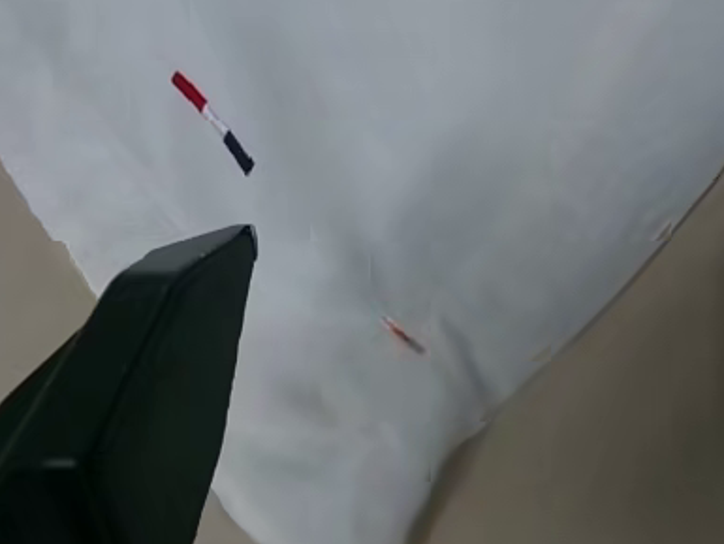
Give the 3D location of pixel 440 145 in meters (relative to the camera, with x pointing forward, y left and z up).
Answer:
(0.124, -0.013, 0.021)

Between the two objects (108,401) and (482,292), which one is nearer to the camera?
(108,401)

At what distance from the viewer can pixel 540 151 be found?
0.369 feet

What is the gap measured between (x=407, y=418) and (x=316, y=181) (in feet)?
0.15

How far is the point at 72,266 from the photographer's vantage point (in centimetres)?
18.4

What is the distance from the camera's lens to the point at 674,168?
0.335 ft

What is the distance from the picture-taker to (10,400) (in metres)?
0.07

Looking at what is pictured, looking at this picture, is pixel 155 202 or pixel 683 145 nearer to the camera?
pixel 683 145

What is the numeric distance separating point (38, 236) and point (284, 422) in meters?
0.09

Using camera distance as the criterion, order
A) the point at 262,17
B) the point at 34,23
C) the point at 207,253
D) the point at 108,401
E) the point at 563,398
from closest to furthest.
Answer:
the point at 108,401 < the point at 207,253 < the point at 563,398 < the point at 262,17 < the point at 34,23

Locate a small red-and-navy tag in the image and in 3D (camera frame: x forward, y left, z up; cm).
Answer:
(213,121), at (15.6, 3.1, 3.2)

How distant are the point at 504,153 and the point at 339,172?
0.03 meters

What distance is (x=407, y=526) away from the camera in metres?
0.13

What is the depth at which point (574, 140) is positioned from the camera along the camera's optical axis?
0.11m

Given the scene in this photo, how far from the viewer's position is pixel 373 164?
132 millimetres

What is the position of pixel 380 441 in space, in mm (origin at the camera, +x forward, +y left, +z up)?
(128, -3, -29)

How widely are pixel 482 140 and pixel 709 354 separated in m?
0.05

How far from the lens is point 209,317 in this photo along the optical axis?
3.38 inches
